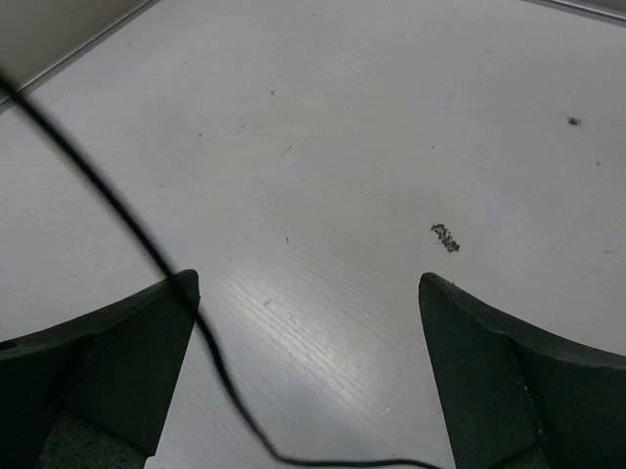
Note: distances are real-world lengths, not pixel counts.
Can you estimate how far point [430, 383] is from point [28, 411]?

24.0 cm

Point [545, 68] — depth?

37.9 cm

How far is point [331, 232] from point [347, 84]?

18.2 cm

